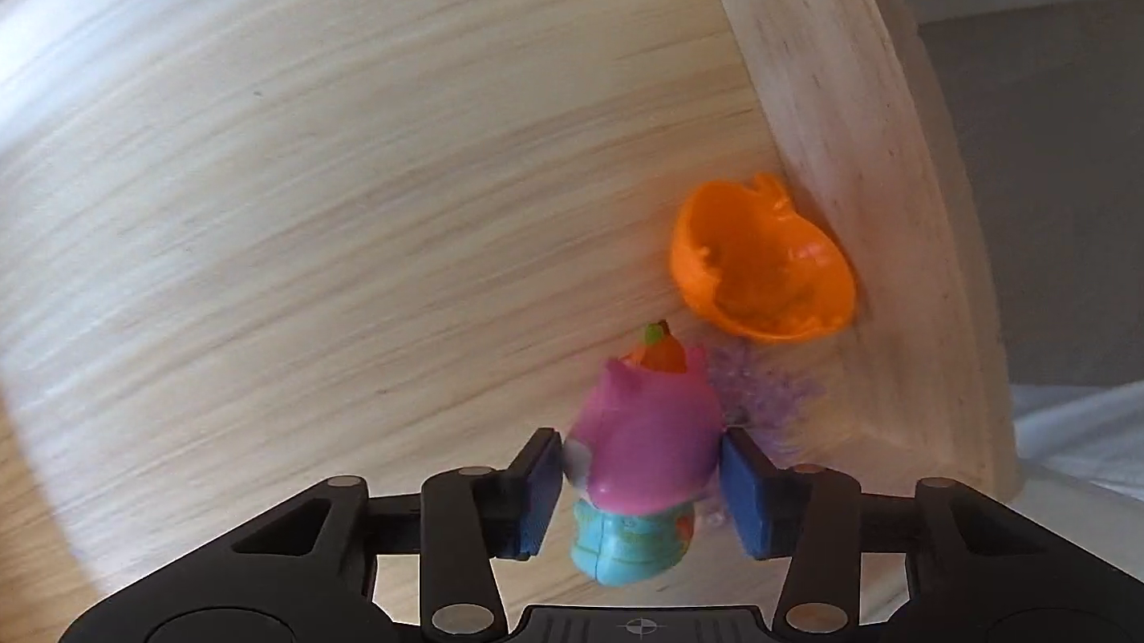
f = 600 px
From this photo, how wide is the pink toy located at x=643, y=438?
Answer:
3.5 centimetres
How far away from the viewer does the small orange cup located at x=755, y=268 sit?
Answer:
17.7 centimetres
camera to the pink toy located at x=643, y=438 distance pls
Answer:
12.1 centimetres
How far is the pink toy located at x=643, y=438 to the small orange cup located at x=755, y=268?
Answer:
7.5 centimetres
